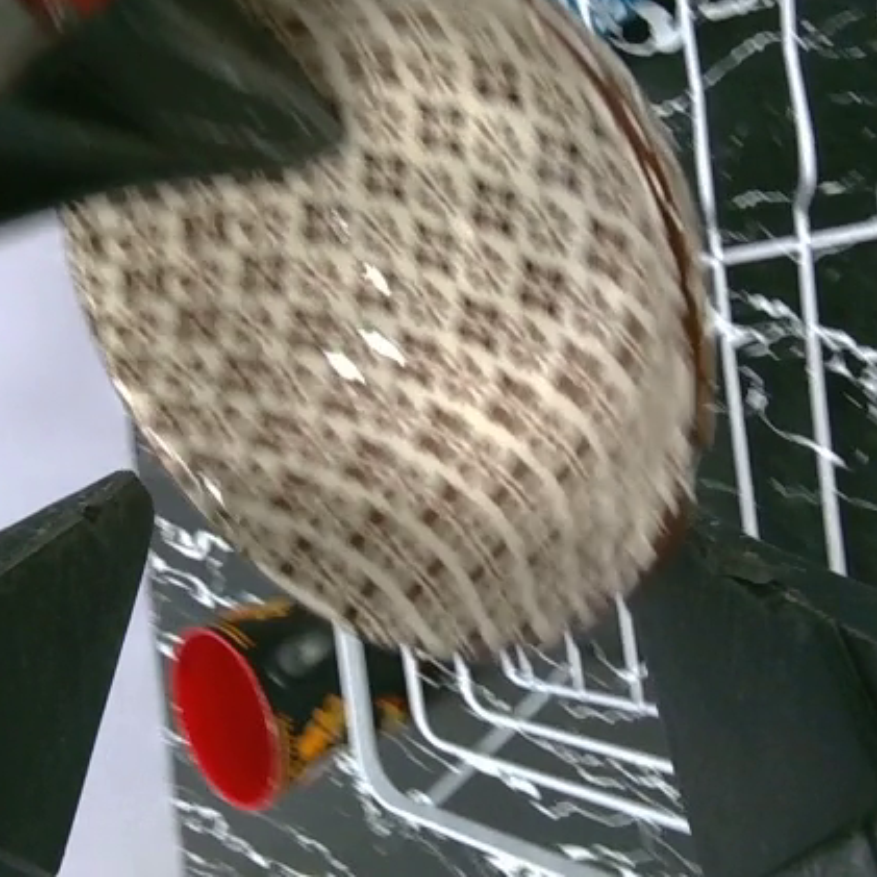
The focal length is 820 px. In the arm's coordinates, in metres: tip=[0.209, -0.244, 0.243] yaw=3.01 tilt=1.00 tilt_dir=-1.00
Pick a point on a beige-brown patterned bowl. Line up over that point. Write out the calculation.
Beige-brown patterned bowl: at (411, 357)
Going straight down, the gripper lands at: (430, 476)
Offset right in the image ≈ -0.011 m
Offset up in the image ≈ 0.022 m
Image right, in the arm's axes = (cos(yaw), sin(yaw)) = (cos(3.01), sin(3.01)) = (-0.991, 0.131)
Image up, in the arm's axes = (-sin(yaw), cos(yaw)) = (-0.131, -0.991)
Move = offset right × image right + offset up × image up = -0.011 × (-0.991, 0.131) + 0.022 × (-0.131, -0.991) = (0.008, -0.023) m
Goal = tip + move = (0.209, -0.244) + (0.008, -0.023) = (0.217, -0.267) m
Length of the move = √(0.008² + (-0.023)²) = 0.024 m
Lined up before the move (within 0.02 m)? 0.024 ≥ 0.02, so no
